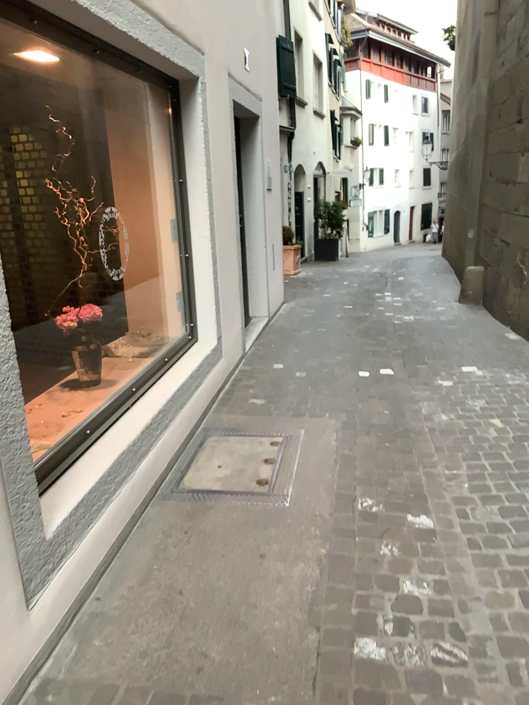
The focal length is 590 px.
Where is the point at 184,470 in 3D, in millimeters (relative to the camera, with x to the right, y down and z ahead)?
(-426, 634, 3107)

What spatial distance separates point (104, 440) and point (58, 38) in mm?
1646

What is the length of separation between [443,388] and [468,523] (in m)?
1.80

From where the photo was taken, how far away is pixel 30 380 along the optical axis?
15.5 feet

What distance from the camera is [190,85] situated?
143 inches

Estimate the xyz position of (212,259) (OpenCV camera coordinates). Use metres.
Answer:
(-0.36, -0.62, 4.02)

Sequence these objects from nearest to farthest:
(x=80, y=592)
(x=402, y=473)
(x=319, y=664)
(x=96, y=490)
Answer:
(x=319, y=664) < (x=80, y=592) < (x=96, y=490) < (x=402, y=473)

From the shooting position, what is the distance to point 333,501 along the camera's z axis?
9.04 feet

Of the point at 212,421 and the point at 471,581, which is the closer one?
the point at 471,581

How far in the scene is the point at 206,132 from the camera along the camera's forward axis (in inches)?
150

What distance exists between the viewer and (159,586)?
2.20m

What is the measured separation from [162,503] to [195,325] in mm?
1564

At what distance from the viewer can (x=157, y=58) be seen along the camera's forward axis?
9.64ft

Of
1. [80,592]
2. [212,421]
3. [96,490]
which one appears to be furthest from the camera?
[212,421]

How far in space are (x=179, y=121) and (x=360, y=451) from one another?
7.68 ft

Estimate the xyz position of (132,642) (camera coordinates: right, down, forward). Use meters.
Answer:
(-0.44, 0.96, 1.94)

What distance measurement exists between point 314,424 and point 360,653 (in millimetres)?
1860

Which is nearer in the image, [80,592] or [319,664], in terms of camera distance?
[319,664]

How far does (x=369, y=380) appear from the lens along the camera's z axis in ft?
14.7

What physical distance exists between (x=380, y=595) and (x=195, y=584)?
68 cm

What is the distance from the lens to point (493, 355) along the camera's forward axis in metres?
4.91

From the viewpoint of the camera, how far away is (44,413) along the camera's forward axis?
3.89 m

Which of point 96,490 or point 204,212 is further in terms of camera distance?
point 204,212
